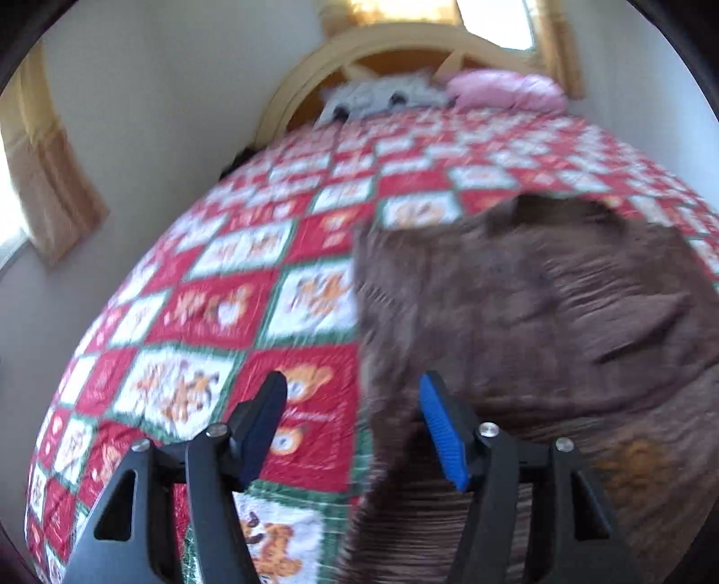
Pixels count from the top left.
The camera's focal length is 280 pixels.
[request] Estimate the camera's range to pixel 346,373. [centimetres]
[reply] 16.4cm
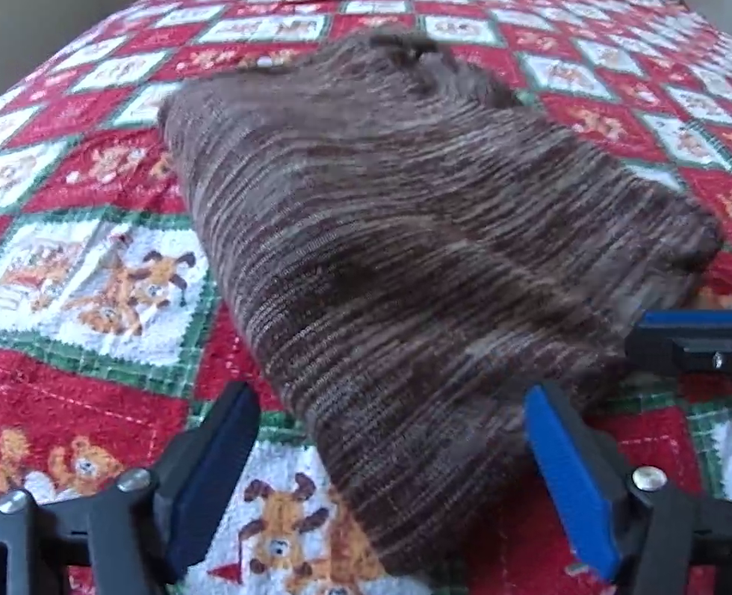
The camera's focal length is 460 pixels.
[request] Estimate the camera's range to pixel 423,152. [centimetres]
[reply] 17.9cm
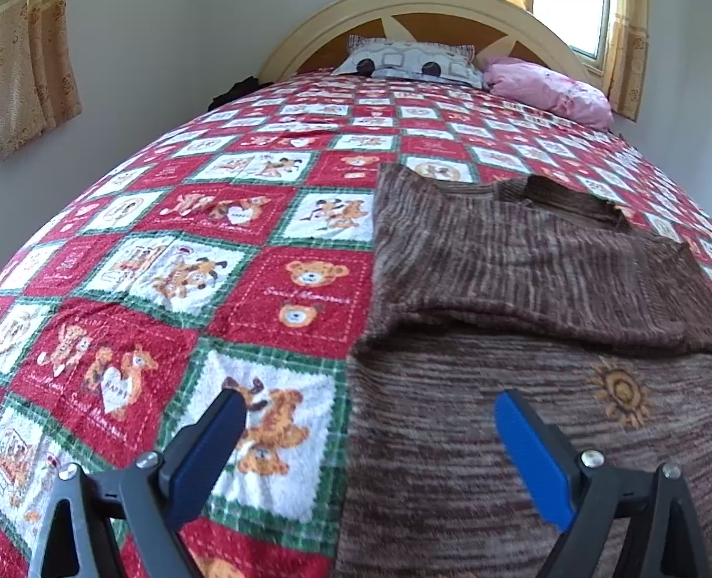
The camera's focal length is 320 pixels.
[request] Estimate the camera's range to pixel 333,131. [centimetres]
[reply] 44.1cm
